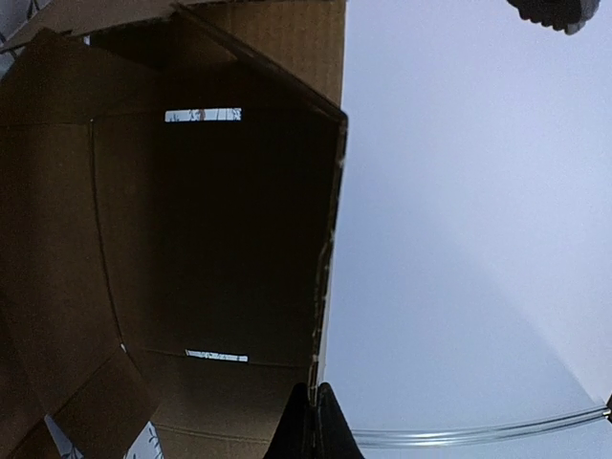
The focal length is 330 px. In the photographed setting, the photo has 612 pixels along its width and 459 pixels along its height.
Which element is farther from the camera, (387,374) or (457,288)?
(387,374)

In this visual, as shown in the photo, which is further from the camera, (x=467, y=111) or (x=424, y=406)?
(x=424, y=406)

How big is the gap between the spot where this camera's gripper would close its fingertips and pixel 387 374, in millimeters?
586

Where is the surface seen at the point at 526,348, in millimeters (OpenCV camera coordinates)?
(475, 262, 565)

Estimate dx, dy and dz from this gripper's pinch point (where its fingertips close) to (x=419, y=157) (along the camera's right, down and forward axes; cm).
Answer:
(19.2, -17.5, 44.2)

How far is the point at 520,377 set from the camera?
0.576 m

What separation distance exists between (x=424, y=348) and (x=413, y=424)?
0.676 feet

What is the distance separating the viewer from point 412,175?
54.1 cm

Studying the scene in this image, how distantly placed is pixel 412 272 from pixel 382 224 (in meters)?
0.105

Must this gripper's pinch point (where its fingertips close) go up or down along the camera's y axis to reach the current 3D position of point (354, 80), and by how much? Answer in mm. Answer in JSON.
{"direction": "up", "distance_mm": 308}

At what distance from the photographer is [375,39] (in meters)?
0.508

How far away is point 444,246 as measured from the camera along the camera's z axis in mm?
554

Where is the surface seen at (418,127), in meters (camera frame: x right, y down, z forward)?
(0.192, -0.174, 0.527)

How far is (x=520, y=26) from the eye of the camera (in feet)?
1.536

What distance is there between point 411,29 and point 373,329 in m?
0.564

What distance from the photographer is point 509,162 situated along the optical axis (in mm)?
518

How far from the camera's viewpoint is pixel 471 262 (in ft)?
1.814

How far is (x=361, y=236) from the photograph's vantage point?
565 millimetres

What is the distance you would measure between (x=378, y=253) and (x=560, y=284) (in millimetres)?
416

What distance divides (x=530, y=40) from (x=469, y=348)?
2.095 feet

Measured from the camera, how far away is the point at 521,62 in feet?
1.582

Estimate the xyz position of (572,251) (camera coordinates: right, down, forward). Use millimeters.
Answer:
(552, 50, 524)

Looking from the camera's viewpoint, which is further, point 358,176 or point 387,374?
point 387,374

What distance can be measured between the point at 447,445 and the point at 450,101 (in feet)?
2.398
